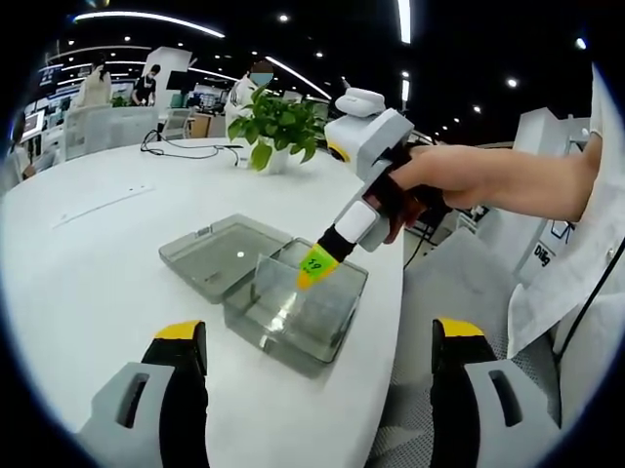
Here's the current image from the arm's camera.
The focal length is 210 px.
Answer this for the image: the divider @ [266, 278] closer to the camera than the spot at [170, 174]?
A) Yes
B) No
A)
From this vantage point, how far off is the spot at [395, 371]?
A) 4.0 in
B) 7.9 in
B)
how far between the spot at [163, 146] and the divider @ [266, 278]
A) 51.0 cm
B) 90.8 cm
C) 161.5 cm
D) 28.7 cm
B)
